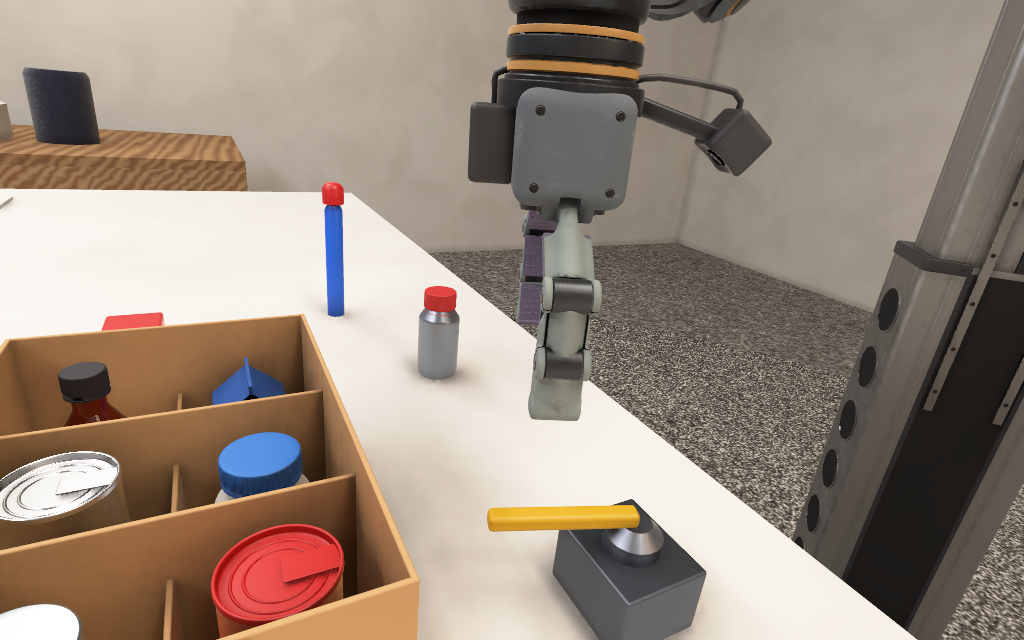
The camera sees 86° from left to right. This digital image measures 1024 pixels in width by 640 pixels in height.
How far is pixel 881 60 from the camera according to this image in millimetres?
3441

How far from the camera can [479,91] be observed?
372.0cm

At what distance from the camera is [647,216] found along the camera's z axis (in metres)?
4.821

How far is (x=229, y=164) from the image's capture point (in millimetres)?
2105

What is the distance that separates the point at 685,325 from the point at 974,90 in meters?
2.473

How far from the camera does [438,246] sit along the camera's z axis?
13.119 feet

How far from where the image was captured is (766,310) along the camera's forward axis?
347.0 cm

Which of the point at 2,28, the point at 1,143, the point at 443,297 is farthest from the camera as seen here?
the point at 2,28

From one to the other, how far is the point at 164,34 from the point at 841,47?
13.365 feet

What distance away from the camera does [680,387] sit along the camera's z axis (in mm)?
2364

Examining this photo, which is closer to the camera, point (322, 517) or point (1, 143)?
point (322, 517)

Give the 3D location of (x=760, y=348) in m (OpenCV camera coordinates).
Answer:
(1.295, 0.148, 2.866)

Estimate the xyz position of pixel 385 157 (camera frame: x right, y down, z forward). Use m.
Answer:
(-0.826, -1.061, 3.591)

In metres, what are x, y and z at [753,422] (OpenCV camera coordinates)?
(0.941, 0.400, 2.144)

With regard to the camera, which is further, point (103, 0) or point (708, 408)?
point (103, 0)

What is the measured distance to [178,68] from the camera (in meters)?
2.921

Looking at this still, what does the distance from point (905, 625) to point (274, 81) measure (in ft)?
11.603

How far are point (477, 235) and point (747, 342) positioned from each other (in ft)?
6.769

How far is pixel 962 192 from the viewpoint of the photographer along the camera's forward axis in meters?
0.641

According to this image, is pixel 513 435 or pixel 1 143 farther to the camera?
pixel 1 143

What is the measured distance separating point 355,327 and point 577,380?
52.3cm

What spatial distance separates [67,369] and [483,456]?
299mm

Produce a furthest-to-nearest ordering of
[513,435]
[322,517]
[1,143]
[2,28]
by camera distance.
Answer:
[2,28], [1,143], [513,435], [322,517]
